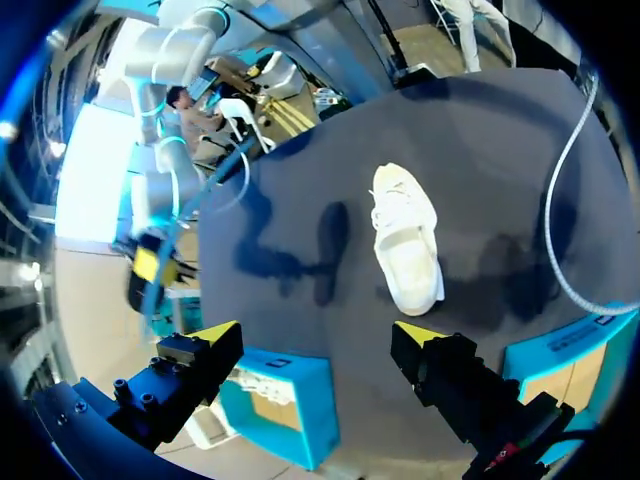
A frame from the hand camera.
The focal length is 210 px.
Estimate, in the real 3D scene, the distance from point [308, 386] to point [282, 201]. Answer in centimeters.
48.9 cm.
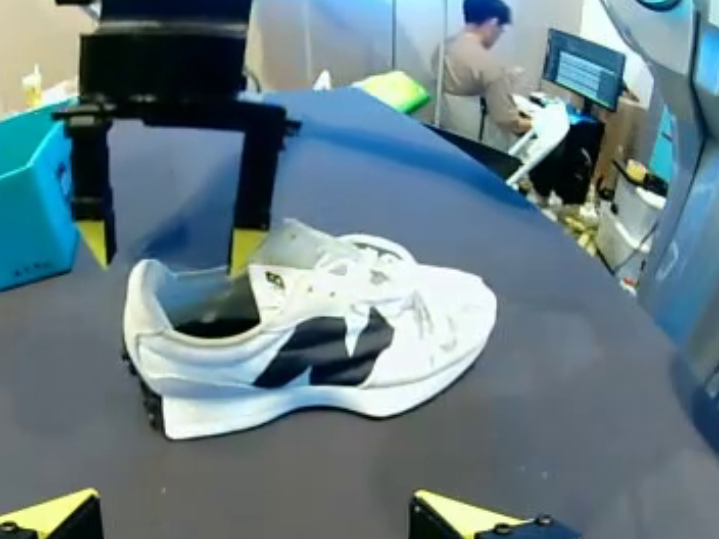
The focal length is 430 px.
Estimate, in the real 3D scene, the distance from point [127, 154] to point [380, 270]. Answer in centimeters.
64.5 cm.
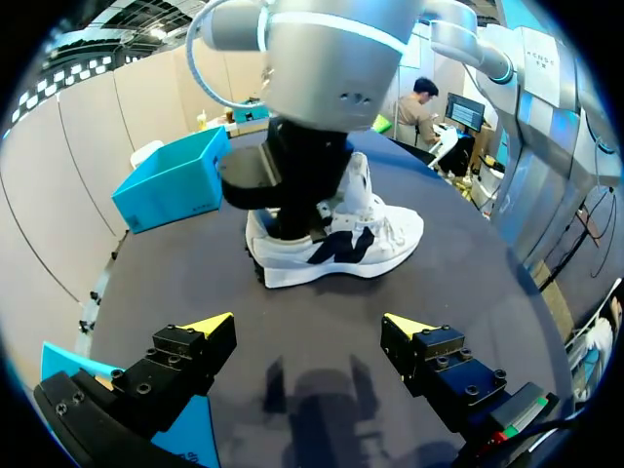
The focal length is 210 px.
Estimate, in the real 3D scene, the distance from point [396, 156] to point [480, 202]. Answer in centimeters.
170.3 cm.
